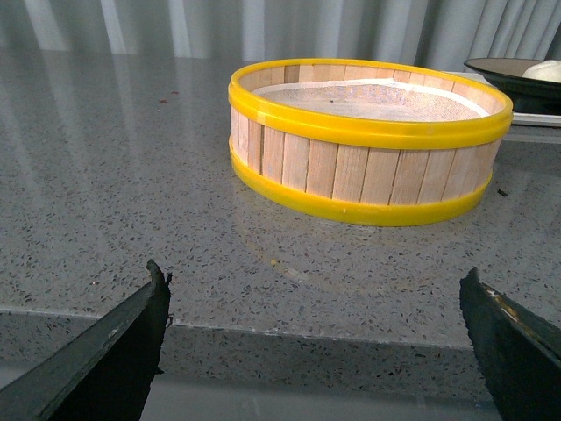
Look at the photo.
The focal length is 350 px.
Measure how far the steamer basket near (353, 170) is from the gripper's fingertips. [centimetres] 12.4
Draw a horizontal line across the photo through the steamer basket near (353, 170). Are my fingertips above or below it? below
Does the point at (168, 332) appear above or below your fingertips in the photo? below
